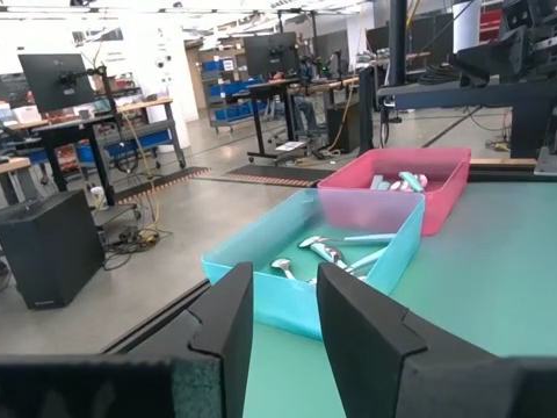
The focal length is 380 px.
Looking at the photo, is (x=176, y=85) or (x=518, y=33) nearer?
(x=518, y=33)

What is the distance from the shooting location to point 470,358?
58 mm

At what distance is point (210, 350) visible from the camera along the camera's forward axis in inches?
2.30

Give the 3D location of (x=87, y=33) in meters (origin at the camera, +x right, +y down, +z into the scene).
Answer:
(-2.731, -2.516, 5.168)

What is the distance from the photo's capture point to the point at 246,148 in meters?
5.481

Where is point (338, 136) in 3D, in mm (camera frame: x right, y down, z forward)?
(691, -851, 4481)

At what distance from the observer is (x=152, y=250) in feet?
9.193

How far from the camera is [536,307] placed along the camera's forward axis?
36.7 cm

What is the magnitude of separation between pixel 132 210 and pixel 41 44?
119.05 inches

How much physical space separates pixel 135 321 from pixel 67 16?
15.974 feet

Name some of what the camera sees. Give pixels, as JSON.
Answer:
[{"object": "teal bin", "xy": [313, 260]}]

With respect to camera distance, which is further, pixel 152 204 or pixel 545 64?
pixel 152 204

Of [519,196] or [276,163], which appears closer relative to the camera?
[519,196]

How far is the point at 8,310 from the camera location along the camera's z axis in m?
2.216

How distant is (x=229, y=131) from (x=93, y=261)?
13.487 ft

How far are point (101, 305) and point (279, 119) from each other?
405.2 cm

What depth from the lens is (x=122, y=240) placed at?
2976mm

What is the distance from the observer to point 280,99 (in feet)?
15.986
